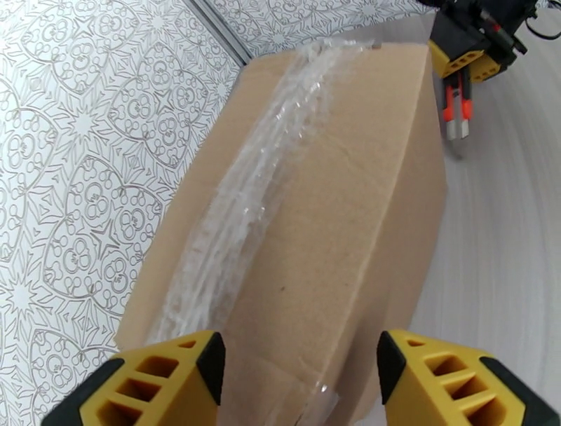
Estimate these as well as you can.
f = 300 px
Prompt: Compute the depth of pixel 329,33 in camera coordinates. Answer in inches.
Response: 21.2 in.

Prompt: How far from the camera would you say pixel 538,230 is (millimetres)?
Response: 196 mm.

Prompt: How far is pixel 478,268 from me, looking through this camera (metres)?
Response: 0.214 m.

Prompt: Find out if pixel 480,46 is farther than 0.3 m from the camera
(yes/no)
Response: No.

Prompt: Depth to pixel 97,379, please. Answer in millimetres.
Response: 47 mm.

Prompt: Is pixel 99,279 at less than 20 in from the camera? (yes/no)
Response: Yes.

